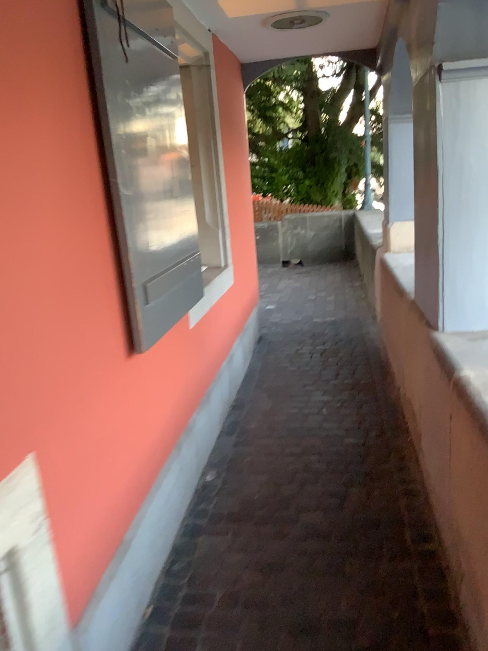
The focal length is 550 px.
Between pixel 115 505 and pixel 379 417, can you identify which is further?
pixel 379 417

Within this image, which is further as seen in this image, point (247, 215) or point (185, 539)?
point (247, 215)

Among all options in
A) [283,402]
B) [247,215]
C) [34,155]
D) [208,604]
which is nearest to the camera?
[34,155]

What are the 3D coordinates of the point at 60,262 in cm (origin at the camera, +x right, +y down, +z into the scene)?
(-47, -16, 139)

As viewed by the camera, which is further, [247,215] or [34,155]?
[247,215]

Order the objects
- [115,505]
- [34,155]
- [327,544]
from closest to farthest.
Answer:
[34,155] < [115,505] < [327,544]

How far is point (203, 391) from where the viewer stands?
2894 millimetres

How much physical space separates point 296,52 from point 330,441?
2669 mm

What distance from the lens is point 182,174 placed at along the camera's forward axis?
2.43m

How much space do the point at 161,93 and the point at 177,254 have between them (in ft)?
2.05

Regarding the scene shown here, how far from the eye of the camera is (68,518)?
140cm

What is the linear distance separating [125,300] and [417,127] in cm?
132

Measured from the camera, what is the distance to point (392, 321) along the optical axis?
109 inches

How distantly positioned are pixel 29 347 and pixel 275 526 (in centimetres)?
135

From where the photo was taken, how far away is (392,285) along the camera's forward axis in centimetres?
291

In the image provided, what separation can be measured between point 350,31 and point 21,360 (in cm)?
312

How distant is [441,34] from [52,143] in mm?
1338

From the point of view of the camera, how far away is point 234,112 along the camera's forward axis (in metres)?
3.58

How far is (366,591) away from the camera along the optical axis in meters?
1.82

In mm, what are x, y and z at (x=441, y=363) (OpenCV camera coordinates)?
(620, 119, 1728)

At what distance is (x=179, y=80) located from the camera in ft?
7.77

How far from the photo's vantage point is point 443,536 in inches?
67.7

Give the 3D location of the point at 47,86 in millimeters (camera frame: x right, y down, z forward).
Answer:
(-486, -593, 1351)
